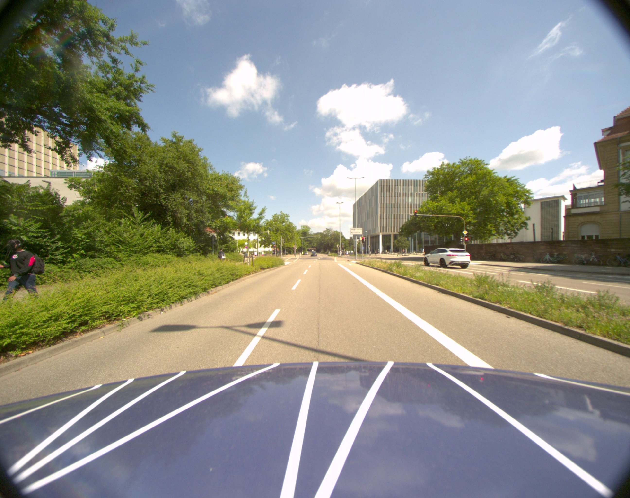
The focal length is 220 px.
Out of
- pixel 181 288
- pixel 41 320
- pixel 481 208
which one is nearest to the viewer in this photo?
pixel 41 320

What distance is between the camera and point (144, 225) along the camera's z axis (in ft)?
52.1

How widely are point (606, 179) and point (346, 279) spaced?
4029 cm

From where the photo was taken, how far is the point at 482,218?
1214 inches

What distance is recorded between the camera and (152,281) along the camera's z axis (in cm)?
627

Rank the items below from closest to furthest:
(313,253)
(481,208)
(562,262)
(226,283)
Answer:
(226,283) → (562,262) → (481,208) → (313,253)

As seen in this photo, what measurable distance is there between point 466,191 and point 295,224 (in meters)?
40.0

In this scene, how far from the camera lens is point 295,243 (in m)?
76.6

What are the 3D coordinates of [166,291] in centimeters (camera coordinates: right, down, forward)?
(-413, 109, 610)

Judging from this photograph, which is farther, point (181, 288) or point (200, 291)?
point (200, 291)

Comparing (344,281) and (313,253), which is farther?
(313,253)

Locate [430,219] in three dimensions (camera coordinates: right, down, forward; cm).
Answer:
(1665, -461, 3237)

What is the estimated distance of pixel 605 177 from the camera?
28307mm

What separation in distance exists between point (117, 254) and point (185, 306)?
990 centimetres

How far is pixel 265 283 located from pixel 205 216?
520 inches

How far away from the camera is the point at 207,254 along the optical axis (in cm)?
2247

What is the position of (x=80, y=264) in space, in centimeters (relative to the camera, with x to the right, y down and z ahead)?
(-1056, 61, 992)

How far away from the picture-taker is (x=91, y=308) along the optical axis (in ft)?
14.1

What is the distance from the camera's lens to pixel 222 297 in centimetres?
832

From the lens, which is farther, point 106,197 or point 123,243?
point 106,197

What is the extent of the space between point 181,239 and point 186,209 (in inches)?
110

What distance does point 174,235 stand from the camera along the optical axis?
17.6 metres

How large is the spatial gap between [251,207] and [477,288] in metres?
13.2
